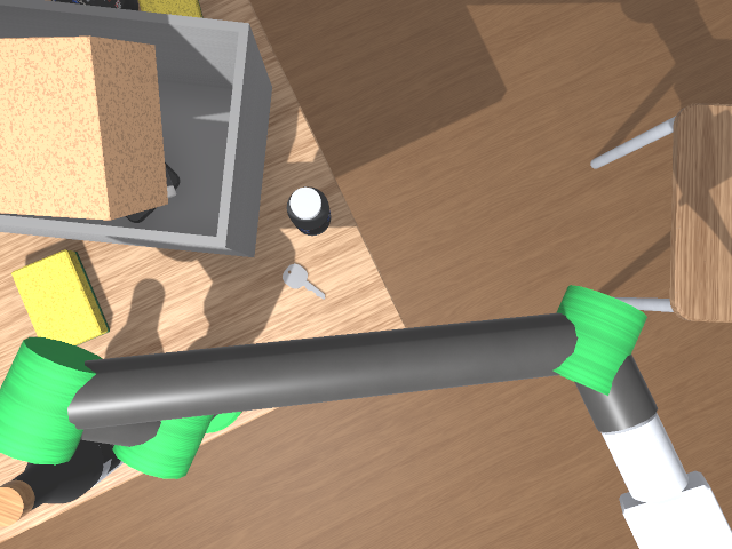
(1) Along the viewing direction, how far away is the sponge @ (61, 299) (cm)? Answer in a sentence.
Solution: The depth is 66.8 cm.
(2) Along the viewing direction, how far away is the bottle @ (309, 211) (cm)? Answer in a sentence.
Solution: The depth is 58.9 cm.
(3) Along the viewing direction, how far away is the key @ (300, 279) (cm)? Answer in a sentence.
Solution: The depth is 70.3 cm.
(4) Along the viewing direction, how far away is point (498, 308) (cm)? Answer in a sentence.
Solution: The depth is 166.3 cm.
(5) Along the viewing direction, how far away is point (255, 128) (cm)? Answer in a sentence.
Solution: The depth is 62.7 cm.
